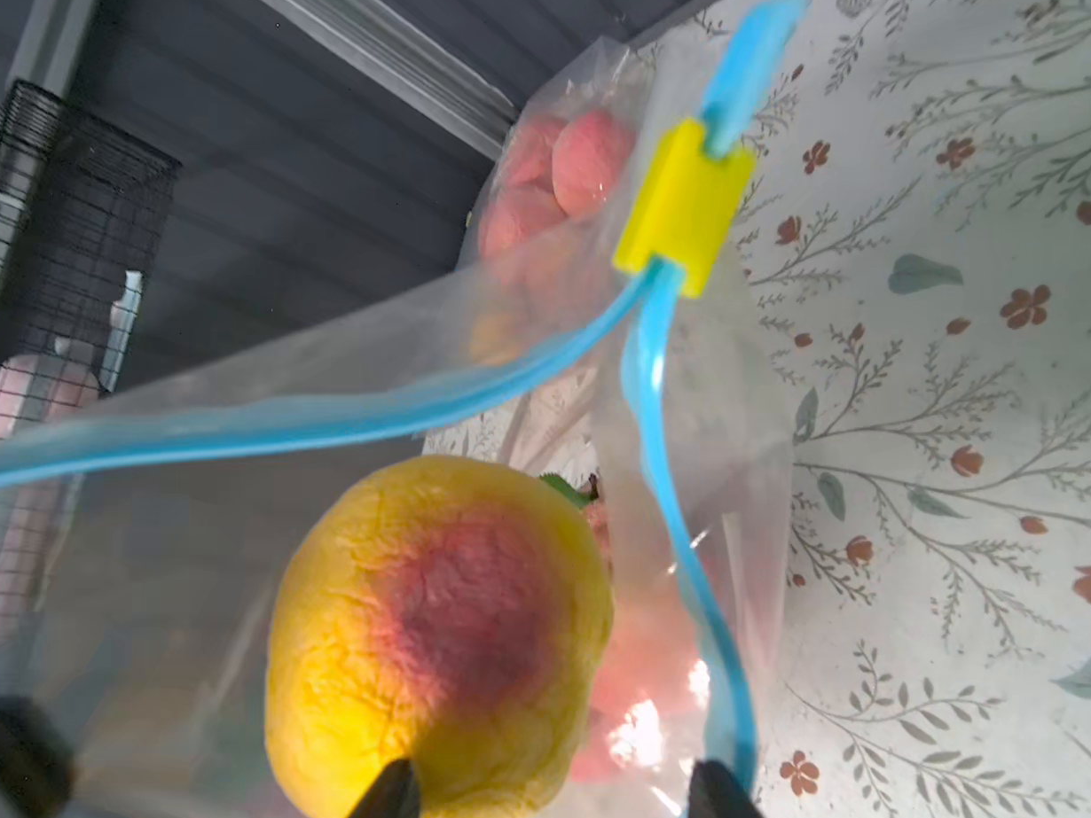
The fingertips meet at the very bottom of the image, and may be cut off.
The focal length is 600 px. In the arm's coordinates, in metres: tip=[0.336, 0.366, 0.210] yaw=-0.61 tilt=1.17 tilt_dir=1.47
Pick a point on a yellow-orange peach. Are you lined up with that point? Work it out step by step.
Yellow-orange peach: at (445, 641)
Where the gripper would land, going straight down: (986, 790)
Error right in the picture ~ -0.007 m
Error up in the picture ~ 0.021 m
Picture right, in the arm's axes = (cos(yaw), sin(yaw)) = (cos(-0.61), sin(-0.61)) = (0.820, -0.573)
Picture up, in the arm's axes = (-sin(yaw), cos(yaw)) = (0.573, 0.820)
Move = error right * picture right + error up * picture up = -0.007 * (0.820, -0.573) + 0.021 * (0.573, 0.820) = (0.006, 0.021) m
Target = tip + move = (0.336, 0.366) + (0.006, 0.021) = (0.342, 0.387) m
Distance to move = sqrt(0.006**2 + 0.021**2) = 0.022 m
Lined up (within 0.02 m)? 0.022 >= 0.02, so no
